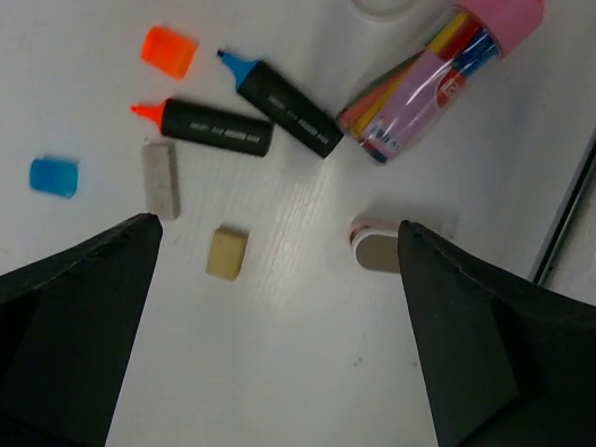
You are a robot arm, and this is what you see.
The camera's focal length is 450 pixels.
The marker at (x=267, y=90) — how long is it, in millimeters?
98 mm

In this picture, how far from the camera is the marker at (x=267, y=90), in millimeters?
287 mm

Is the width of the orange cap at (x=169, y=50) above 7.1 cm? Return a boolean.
false

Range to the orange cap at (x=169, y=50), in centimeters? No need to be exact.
30 cm

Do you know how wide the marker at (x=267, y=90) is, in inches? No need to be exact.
1 in

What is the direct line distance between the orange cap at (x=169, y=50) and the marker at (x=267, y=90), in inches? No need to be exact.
3 in

